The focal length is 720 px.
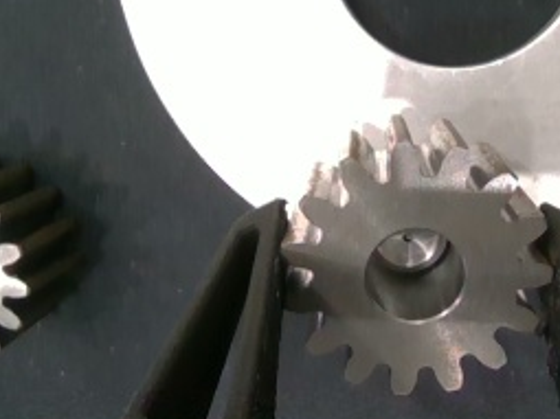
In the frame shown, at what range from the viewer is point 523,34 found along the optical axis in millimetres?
143

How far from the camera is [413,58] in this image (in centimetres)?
14.8

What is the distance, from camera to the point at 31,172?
0.172 m

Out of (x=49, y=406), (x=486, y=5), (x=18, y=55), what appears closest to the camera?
(x=486, y=5)

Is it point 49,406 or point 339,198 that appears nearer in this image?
point 339,198

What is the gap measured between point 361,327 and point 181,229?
0.227 ft

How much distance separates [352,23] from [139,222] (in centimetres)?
6.7

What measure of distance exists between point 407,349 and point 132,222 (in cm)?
8.3

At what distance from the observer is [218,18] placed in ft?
0.496

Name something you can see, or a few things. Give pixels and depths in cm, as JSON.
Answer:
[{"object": "silvery planetary gear", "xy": [420, 275], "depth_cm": 12.0}]

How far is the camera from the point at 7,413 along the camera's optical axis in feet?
0.626

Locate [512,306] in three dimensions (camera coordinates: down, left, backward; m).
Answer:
(0.015, -0.036, -0.108)

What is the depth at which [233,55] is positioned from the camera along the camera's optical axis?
0.500 ft

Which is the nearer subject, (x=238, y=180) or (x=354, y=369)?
(x=354, y=369)

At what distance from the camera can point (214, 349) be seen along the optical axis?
92mm

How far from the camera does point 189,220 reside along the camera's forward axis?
0.550ft

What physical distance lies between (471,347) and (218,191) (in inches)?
2.94

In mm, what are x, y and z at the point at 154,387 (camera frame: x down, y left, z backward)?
(21, 14, -83)
